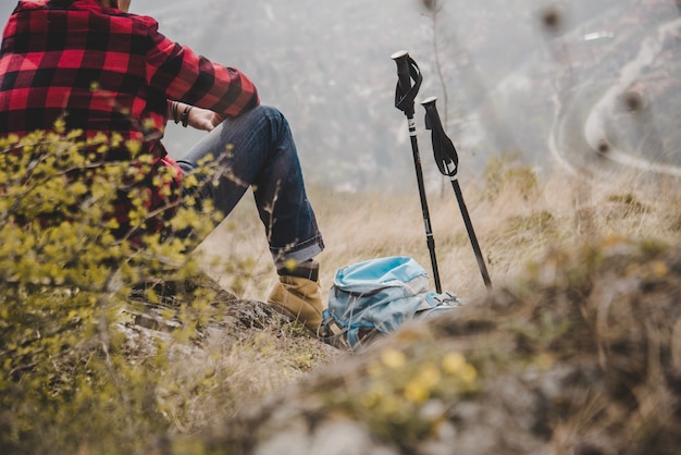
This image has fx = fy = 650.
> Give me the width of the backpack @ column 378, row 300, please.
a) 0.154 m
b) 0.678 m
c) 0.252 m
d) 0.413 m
c
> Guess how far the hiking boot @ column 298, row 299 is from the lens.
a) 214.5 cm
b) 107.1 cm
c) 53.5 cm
a
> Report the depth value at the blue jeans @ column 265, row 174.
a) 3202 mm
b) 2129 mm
b
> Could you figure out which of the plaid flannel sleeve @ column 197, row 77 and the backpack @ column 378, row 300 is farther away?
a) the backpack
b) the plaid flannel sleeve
a
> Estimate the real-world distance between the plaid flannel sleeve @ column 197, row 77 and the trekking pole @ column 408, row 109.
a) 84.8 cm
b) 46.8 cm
a
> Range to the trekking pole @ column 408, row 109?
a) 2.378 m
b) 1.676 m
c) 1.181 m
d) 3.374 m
a
